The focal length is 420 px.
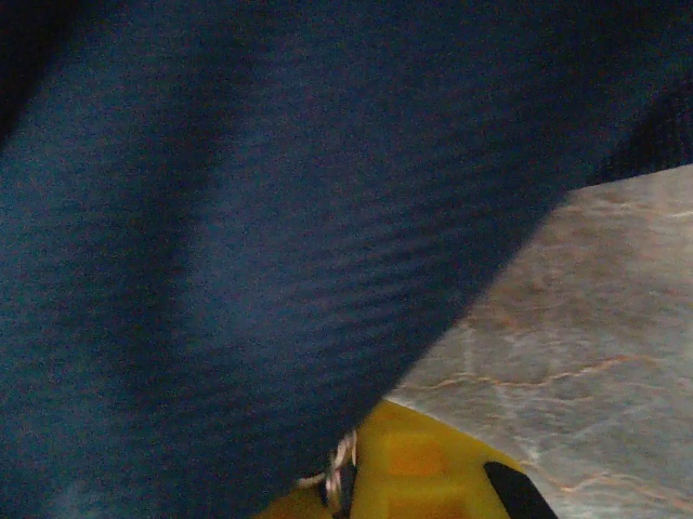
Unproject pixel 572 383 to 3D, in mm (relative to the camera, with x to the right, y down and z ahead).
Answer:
(45, 26, 85)

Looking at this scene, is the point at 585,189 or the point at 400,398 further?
the point at 400,398

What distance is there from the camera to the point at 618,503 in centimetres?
8.6

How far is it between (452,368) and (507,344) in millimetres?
14

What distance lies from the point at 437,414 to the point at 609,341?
40 mm

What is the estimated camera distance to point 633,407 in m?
0.081

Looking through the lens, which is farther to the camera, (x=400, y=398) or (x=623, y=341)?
(x=400, y=398)

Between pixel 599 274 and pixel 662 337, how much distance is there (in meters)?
0.016

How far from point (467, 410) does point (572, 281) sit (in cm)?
3.7

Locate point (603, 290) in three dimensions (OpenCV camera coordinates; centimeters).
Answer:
(4.8, 0.7, 7.9)

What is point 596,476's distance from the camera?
0.285 feet

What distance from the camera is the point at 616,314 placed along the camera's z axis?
79 mm

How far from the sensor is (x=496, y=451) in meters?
0.068

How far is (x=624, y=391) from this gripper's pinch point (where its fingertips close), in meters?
0.055

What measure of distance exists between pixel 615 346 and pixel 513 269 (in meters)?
0.024

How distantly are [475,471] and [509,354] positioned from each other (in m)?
0.034

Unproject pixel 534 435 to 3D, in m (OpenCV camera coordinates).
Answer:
(0.039, 0.039, 0.090)

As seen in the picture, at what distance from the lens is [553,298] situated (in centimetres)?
8.3

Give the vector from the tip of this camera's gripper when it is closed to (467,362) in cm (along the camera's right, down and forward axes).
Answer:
(2.5, -1.2, 0.0)

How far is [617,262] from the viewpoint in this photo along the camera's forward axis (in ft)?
0.254

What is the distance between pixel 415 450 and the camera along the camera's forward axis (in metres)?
0.071

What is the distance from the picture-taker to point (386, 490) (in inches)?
2.25

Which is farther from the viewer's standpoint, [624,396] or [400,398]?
[400,398]
